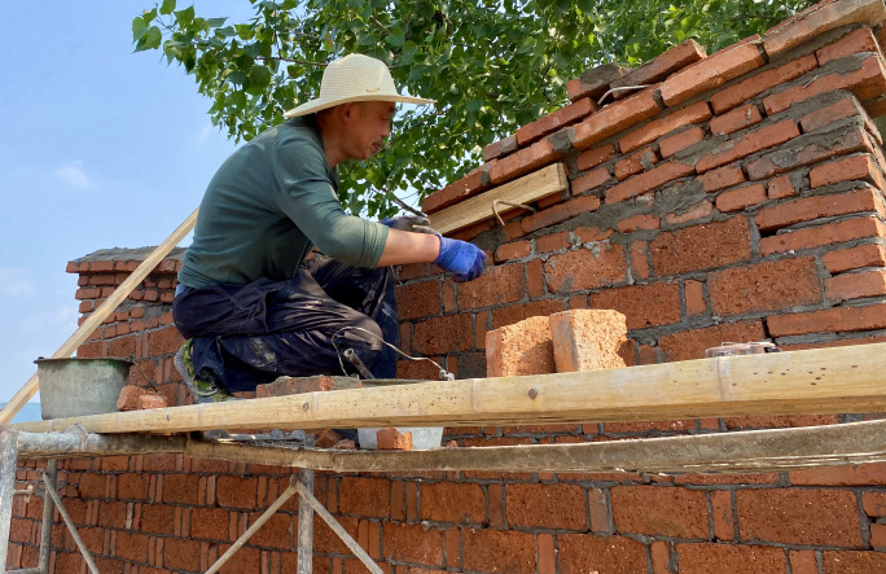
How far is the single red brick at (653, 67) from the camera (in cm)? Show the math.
Edges: (613, 87), (696, 41)
Actual size ~ 33.9 cm
Size in pixels = sqrt((696 - 613)**2 + (87 - 41)**2) = 95 px
Focal length ~ 710 px
Distance from the camera = focal length * actual size / size in pixels = 710 * 33.9 / 95 = 253.4 cm
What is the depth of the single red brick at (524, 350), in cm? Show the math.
Edges: (485, 346), (552, 346)
Actual size ~ 17.6 cm
Size in pixels = 552 - 485 = 67 px
Distance from the camera = focal length * actual size / size in pixels = 710 * 17.6 / 67 = 186.5 cm
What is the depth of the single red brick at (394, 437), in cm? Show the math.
Edges: (376, 438), (412, 439)
Actual size ~ 12.8 cm
Size in pixels = sqrt((412 - 376)**2 + (439 - 438)**2) = 36 px
Distance from the camera = focal length * actual size / size in pixels = 710 * 12.8 / 36 = 252.4 cm
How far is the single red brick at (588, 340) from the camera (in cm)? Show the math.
Edges: (551, 339), (626, 339)
Actual size ~ 19.0 cm
Size in pixels = 626 - 551 = 75 px
Distance from the camera = focal length * actual size / size in pixels = 710 * 19.0 / 75 = 179.9 cm
